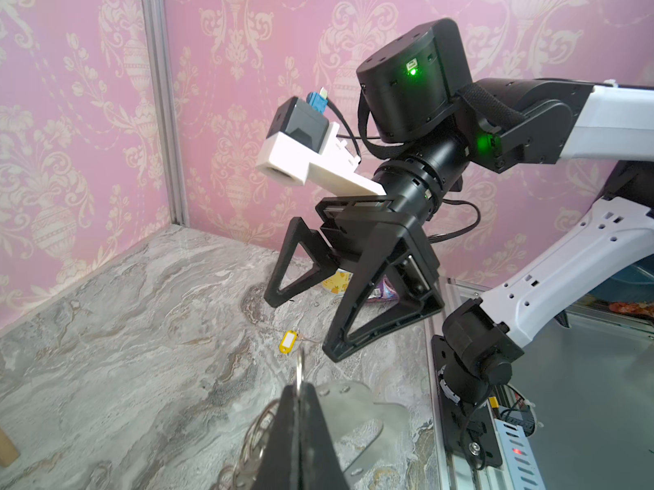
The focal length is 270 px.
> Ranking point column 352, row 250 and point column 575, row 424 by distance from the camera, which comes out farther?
point column 575, row 424
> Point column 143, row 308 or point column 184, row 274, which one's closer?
point column 143, row 308
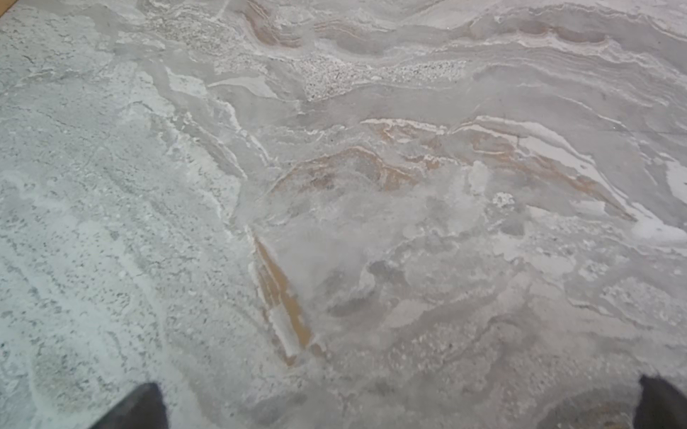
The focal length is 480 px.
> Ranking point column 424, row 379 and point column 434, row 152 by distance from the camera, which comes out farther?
point column 434, row 152
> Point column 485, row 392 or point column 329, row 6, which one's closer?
point column 485, row 392
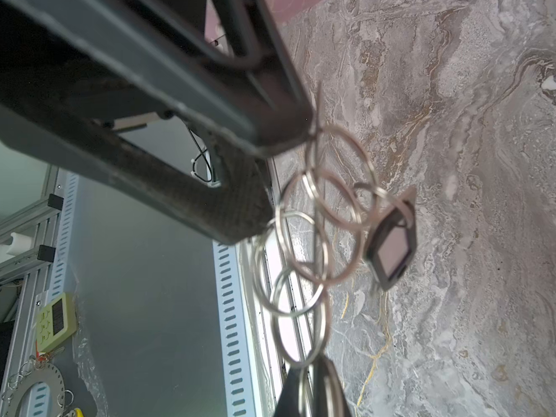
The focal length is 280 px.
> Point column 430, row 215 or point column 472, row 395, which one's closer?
point column 472, row 395
